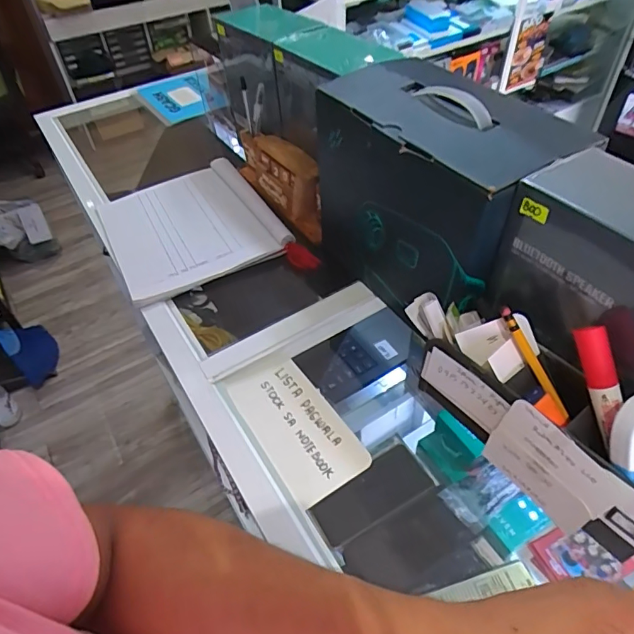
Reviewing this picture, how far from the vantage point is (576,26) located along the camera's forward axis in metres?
2.163

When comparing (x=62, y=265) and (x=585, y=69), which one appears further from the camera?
(x=585, y=69)

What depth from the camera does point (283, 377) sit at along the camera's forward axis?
494 millimetres

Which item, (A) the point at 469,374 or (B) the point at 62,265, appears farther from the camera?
(B) the point at 62,265

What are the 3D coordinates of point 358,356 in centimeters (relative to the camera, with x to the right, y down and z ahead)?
(7.0, 6.7, 79.3)

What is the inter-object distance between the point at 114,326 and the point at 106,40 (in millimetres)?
1090

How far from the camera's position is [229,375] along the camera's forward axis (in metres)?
0.485

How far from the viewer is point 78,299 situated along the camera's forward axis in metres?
1.901

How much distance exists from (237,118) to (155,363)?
1187 mm

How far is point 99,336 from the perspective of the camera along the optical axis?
1830mm

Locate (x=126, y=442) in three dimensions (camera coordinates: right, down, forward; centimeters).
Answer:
(-64.8, 42.6, 159.2)

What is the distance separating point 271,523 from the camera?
0.385 meters

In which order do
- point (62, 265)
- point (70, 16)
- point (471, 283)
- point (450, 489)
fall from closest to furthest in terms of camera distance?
point (471, 283), point (450, 489), point (70, 16), point (62, 265)

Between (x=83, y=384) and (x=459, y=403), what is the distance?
1.626 m

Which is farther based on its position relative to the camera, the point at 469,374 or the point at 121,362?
the point at 121,362

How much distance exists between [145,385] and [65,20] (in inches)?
48.78

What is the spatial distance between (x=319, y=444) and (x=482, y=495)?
0.884 ft

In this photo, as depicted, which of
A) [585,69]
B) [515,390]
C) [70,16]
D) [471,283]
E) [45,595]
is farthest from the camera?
[585,69]

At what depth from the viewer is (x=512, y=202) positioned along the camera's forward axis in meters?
0.351

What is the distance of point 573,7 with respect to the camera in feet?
6.406

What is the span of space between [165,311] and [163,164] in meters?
0.780

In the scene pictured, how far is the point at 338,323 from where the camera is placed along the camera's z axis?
53.9 cm

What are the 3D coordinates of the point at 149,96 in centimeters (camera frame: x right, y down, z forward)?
(-34.4, -45.3, 96.0)
